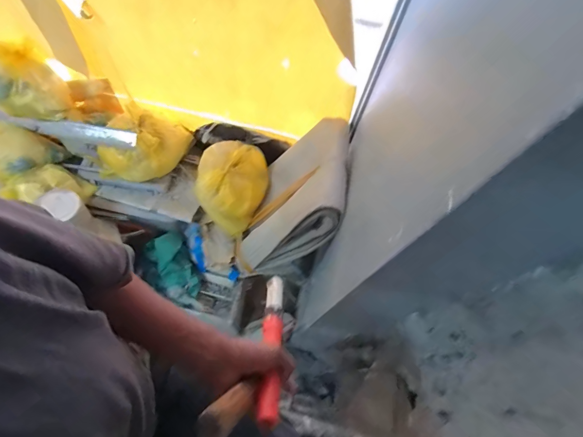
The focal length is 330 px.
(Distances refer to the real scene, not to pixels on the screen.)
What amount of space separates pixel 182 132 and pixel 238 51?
0.402 meters

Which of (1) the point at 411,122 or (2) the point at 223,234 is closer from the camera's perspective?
(1) the point at 411,122

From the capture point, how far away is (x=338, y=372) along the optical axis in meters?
1.635

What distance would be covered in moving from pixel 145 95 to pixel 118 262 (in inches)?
49.94

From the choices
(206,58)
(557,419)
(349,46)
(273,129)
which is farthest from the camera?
(273,129)

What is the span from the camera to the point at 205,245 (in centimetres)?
141.8

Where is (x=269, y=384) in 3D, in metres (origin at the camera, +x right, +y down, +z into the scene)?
(-0.028, 0.203, 0.384)

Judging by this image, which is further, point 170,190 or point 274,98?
point 170,190

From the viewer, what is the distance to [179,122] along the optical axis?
1.347 meters

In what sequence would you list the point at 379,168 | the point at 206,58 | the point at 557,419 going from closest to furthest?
the point at 557,419 < the point at 379,168 < the point at 206,58

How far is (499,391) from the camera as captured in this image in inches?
19.67

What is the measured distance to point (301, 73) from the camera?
1138 millimetres

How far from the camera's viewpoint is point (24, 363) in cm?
13.2

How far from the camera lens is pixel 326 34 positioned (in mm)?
1020

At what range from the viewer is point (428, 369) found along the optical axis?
705mm

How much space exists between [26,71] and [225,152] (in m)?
0.758

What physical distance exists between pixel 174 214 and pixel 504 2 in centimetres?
124.0

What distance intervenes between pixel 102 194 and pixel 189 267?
19.25 inches

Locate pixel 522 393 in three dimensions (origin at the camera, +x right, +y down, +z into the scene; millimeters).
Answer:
(310, 239, 459)

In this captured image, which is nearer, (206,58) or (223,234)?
(206,58)

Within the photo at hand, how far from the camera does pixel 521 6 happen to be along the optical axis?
0.841 m

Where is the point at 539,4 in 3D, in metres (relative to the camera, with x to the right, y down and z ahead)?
(0.557, -0.483, 0.828)

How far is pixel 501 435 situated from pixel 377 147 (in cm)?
78.7
